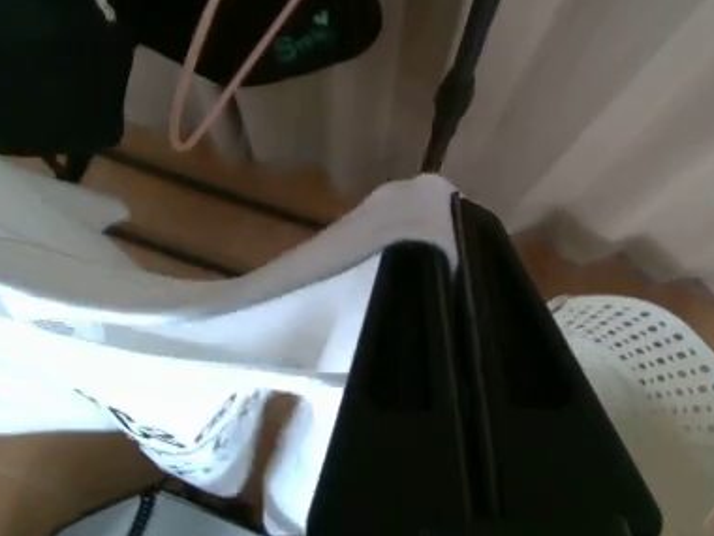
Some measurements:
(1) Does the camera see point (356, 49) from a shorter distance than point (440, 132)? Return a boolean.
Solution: False
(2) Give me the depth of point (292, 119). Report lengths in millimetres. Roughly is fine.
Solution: I'd say 1208 millimetres.
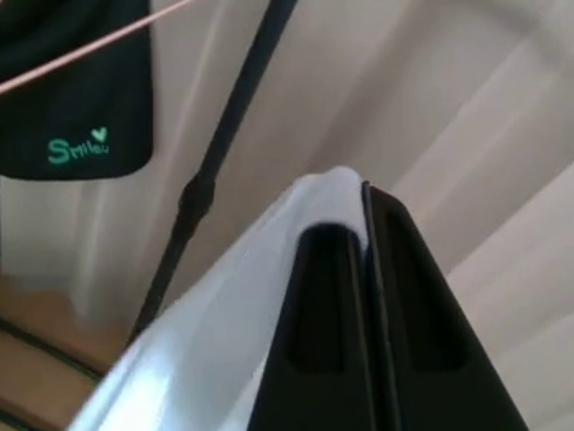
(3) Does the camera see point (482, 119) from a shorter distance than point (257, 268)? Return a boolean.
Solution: False
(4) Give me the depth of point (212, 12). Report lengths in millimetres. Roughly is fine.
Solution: I'd say 740 millimetres.
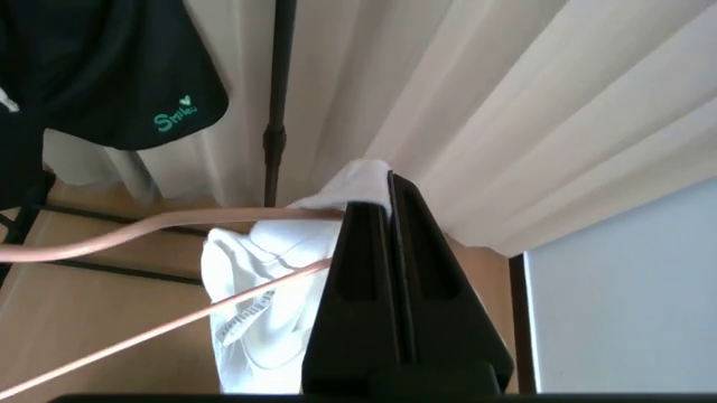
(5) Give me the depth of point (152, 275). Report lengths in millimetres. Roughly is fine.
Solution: I'd say 1159 millimetres.
